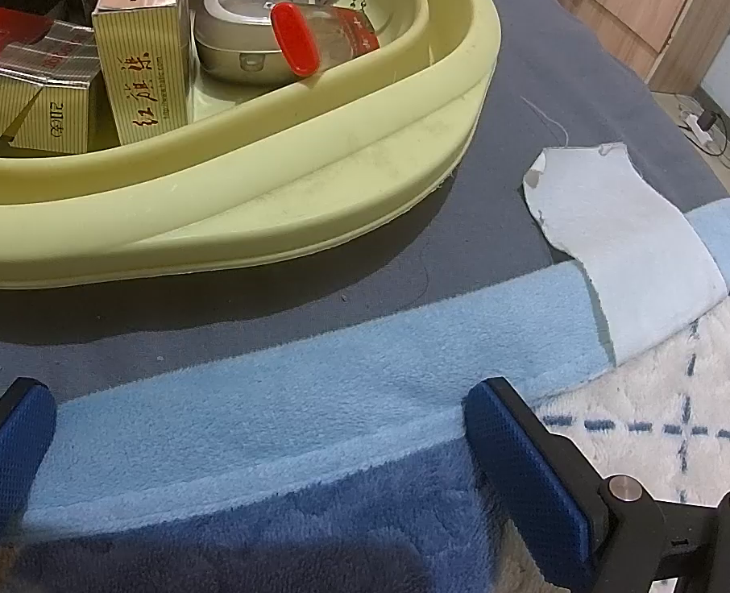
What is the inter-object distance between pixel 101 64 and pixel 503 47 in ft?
0.575

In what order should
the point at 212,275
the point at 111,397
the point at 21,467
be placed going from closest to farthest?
the point at 21,467 → the point at 111,397 → the point at 212,275

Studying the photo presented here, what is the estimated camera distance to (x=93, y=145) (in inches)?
4.73

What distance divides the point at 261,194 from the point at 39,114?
72 millimetres

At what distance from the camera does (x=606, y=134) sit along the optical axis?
0.182 m

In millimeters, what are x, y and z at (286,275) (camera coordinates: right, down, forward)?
(-20, -5, 126)

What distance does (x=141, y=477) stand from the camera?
90 millimetres

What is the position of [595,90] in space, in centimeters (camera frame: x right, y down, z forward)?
(11.3, -9.0, 20.1)

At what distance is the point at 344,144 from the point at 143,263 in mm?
51

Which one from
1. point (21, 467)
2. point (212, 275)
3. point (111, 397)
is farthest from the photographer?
point (212, 275)

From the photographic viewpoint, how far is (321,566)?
3.54 inches

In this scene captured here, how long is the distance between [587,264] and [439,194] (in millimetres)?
51

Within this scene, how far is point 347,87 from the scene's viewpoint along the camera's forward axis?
0.396 ft

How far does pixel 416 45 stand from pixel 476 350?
8.8 centimetres

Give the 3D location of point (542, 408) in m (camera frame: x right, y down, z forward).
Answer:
(0.044, 0.028, 0.113)

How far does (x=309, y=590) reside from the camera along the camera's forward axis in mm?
87

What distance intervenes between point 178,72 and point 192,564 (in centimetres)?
11.9

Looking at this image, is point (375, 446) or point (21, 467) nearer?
point (21, 467)

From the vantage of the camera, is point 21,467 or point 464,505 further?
point 464,505

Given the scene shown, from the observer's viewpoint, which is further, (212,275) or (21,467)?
(212,275)

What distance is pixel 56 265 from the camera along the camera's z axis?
89 millimetres

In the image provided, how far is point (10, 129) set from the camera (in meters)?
0.106

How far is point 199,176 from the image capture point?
9.6 centimetres
